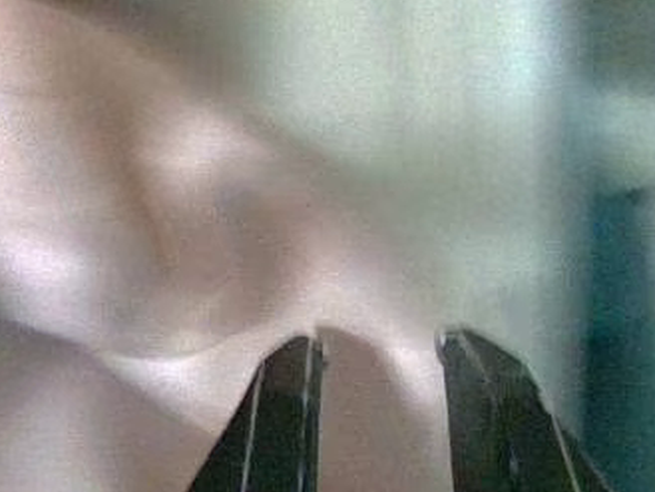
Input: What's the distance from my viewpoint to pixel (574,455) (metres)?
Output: 0.086 meters.
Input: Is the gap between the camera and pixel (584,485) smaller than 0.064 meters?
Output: No.
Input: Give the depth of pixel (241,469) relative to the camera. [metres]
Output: 0.082 meters.
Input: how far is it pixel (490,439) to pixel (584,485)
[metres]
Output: 0.011 meters.
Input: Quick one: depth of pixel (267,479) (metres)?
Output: 0.081 meters.
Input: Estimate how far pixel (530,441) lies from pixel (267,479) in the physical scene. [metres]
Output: 0.027 meters.
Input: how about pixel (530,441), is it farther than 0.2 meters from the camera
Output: No.
